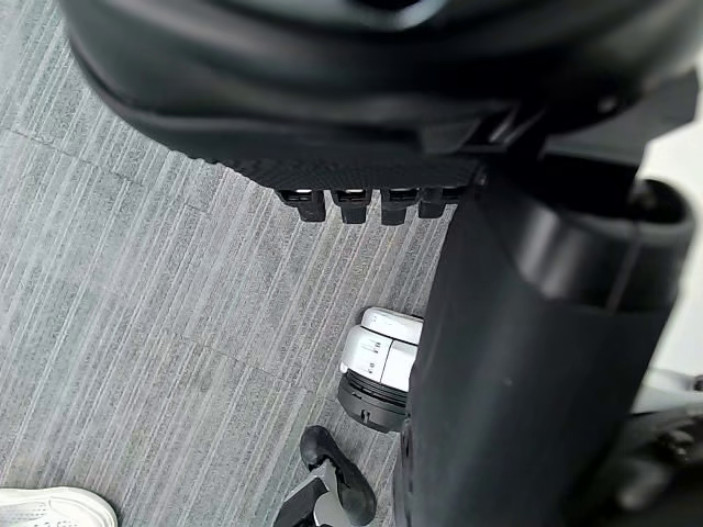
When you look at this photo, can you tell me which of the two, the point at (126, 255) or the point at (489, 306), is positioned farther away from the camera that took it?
the point at (126, 255)
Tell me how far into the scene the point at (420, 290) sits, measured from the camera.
627 millimetres
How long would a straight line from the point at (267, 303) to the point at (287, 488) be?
351 millimetres
